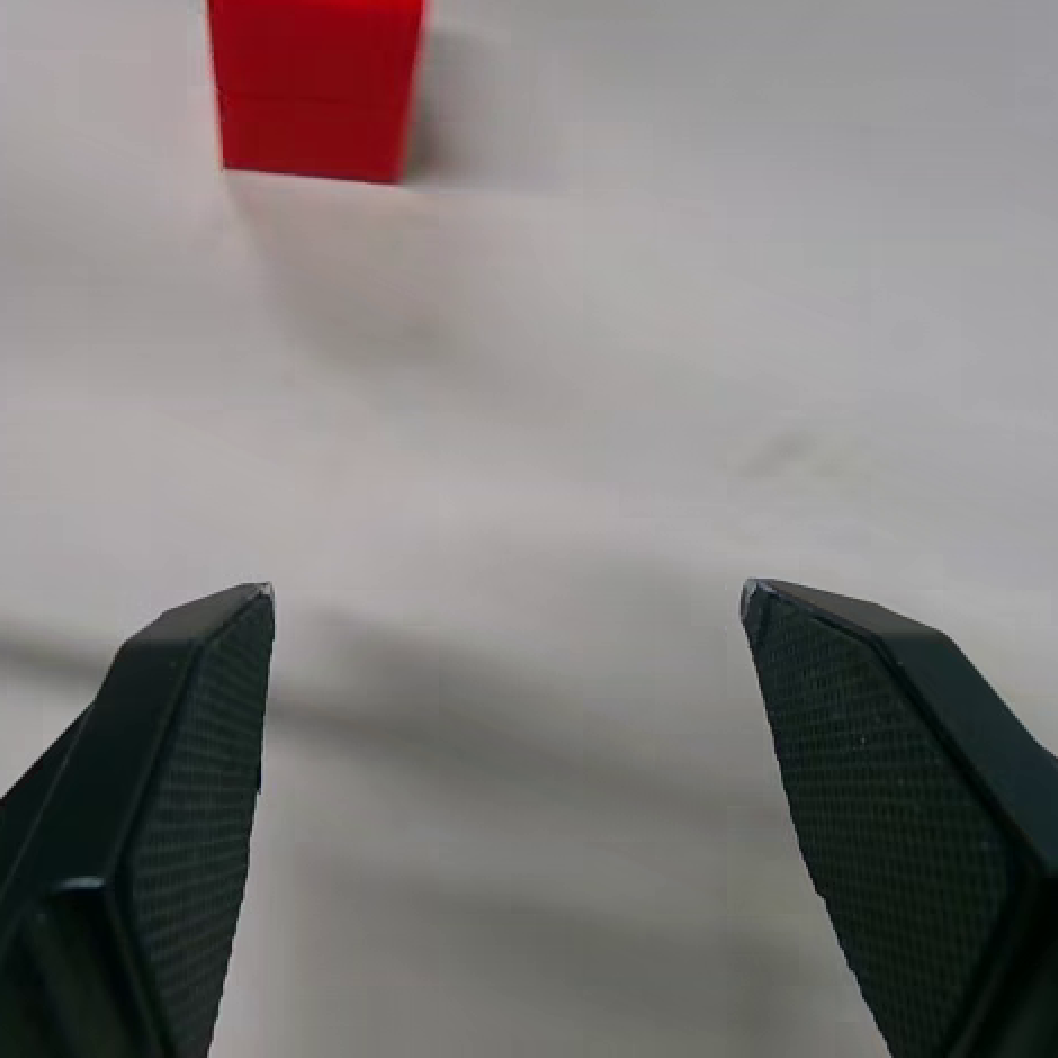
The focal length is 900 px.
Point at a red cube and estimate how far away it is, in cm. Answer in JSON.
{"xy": [316, 55], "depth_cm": 12.5}
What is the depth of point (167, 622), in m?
0.082
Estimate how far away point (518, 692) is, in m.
0.122
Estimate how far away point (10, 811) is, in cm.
6.3
